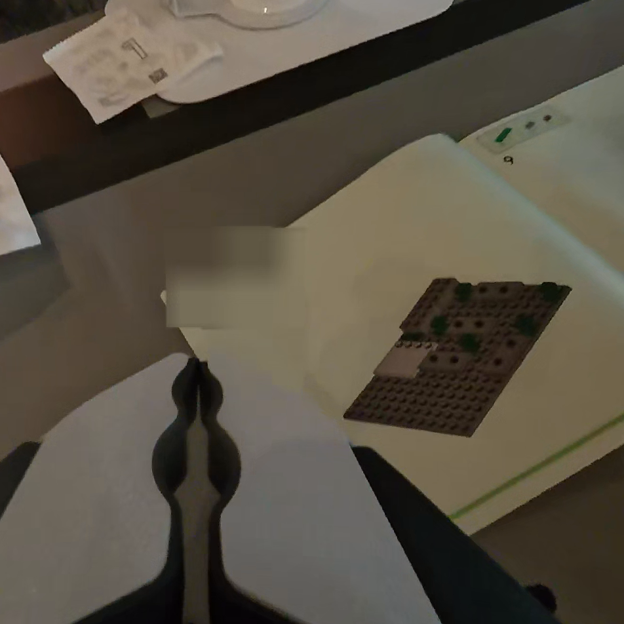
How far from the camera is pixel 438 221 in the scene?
29.0cm

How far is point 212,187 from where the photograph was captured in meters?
0.326

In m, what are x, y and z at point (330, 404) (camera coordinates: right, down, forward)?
(0.006, 0.044, 0.243)

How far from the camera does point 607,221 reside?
12.32 inches

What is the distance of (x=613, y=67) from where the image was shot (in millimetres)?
395

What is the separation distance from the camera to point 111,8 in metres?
0.435

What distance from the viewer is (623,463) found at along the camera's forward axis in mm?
237

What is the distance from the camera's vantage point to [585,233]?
0.307 m

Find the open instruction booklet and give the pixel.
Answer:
(596, 245)

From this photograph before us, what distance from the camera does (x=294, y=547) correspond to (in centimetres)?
7.2
